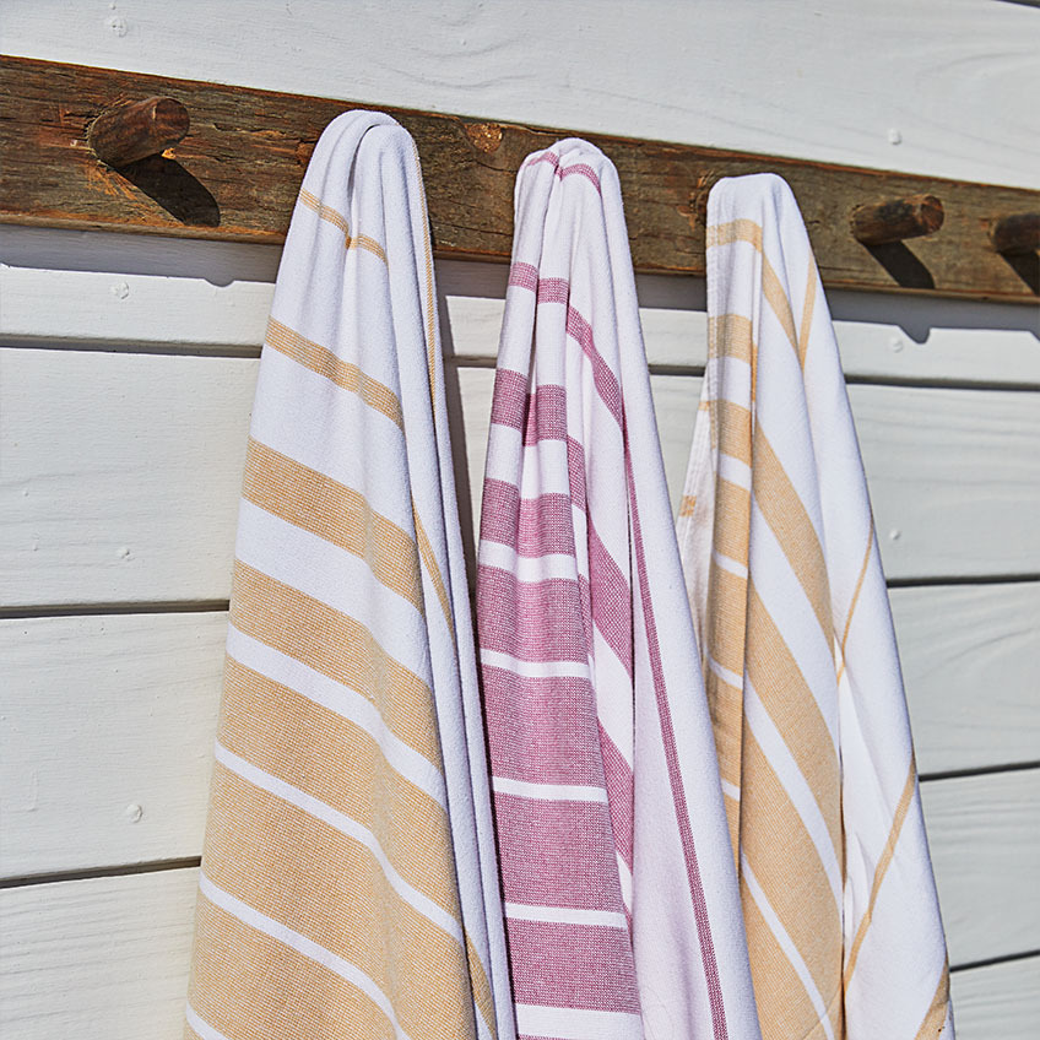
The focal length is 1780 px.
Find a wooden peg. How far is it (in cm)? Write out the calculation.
Location: (137, 130)
Edge pixels: (90, 145), (187, 113)
Apparent size = √((187 - 90)² + (145 - 113)²) = 102 px
Actual size ≈ 6.5 cm
Depth = focal length × actual size / apparent size = 1780 × 6.5 / 102 = 113.4 cm
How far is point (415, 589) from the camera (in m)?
1.138
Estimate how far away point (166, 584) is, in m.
1.229
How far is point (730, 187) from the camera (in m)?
1.346
